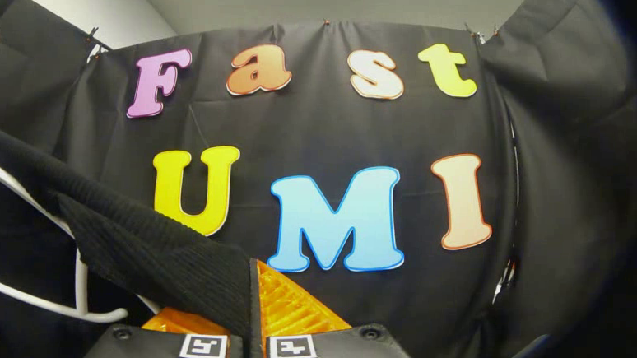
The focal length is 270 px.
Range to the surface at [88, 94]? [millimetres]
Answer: 715
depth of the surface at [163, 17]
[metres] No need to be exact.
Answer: 1.74
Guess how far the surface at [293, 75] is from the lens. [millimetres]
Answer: 809
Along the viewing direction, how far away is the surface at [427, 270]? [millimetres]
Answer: 598
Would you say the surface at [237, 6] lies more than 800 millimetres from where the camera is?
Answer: Yes.
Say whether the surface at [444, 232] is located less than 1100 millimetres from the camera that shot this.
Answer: Yes.
